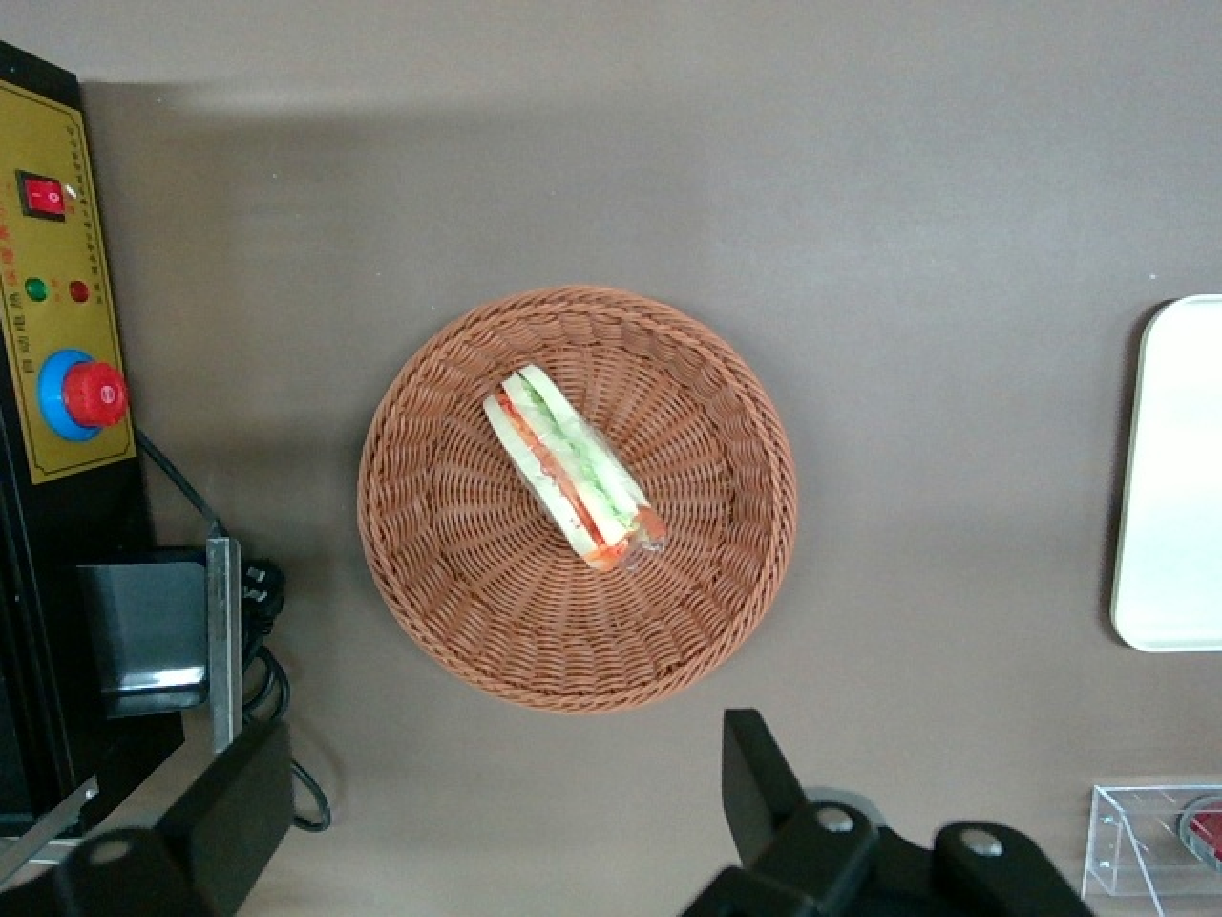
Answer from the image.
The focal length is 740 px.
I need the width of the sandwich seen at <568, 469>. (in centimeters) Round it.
~5 centimetres.
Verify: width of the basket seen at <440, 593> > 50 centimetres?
No.
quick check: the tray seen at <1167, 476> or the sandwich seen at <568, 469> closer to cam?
The sandwich.
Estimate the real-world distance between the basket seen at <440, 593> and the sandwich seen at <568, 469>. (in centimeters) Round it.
~16 centimetres.
